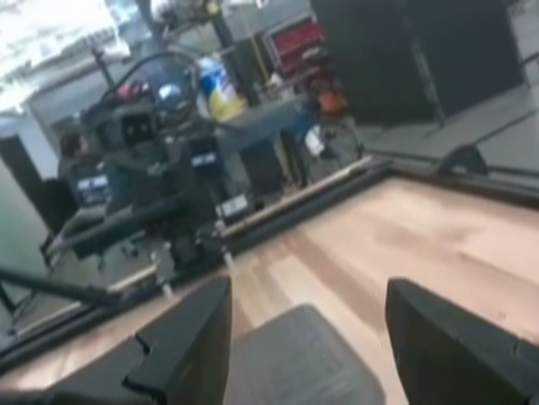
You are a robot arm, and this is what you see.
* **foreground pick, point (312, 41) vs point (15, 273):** point (15, 273)
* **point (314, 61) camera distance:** 490.5 centimetres
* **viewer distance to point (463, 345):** 7.2 centimetres
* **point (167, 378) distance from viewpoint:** 6.1 centimetres
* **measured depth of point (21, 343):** 79.5 centimetres
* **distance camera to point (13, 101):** 442.5 centimetres
